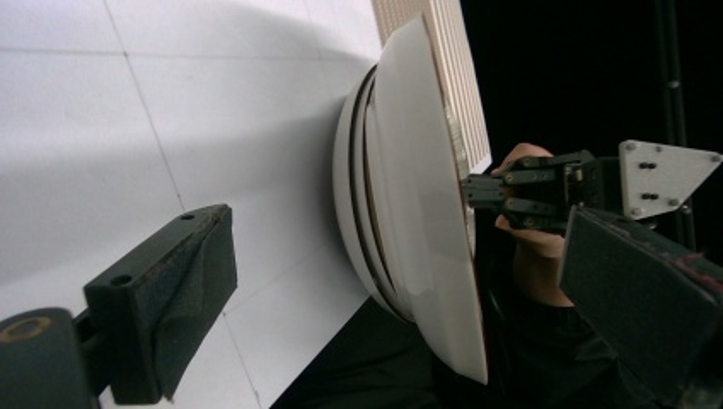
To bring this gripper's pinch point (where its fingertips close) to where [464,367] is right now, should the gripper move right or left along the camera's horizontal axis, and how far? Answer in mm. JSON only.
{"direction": "right", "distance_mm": 31}

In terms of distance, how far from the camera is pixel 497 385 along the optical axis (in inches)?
18.51

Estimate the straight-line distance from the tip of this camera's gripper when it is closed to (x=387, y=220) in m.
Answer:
0.04

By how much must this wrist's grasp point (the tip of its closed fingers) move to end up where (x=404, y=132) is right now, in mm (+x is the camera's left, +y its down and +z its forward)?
(-6, -34, 21)

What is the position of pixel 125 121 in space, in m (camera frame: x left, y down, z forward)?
(0.080, -0.028, 0.125)

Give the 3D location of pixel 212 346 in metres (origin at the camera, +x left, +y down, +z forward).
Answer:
(0.058, 0.055, 0.142)

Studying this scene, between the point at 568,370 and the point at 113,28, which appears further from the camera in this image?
the point at 568,370

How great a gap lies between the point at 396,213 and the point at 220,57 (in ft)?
0.34

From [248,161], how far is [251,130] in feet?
0.05

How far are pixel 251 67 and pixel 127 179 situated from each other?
83 millimetres

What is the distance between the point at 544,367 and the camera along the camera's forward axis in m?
0.43

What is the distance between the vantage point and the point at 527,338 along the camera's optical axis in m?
0.43

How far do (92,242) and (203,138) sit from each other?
57 mm

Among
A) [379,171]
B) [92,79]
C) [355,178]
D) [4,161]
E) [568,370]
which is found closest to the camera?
[4,161]

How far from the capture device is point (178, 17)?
14.6 centimetres

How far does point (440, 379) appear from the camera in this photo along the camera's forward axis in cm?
42.7

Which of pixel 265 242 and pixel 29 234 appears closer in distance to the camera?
pixel 29 234

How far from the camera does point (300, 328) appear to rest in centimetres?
18.6

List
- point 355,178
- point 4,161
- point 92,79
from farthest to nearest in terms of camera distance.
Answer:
point 355,178, point 92,79, point 4,161

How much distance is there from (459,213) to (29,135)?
13.0 cm

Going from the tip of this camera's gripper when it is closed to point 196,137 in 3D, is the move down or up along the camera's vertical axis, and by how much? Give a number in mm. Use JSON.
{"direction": "up", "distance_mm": 35}

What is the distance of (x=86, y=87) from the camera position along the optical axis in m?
0.12

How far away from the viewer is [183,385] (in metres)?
0.13

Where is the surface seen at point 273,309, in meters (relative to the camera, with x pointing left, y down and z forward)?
(0.041, 0.048, 0.171)

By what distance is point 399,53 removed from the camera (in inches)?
5.47
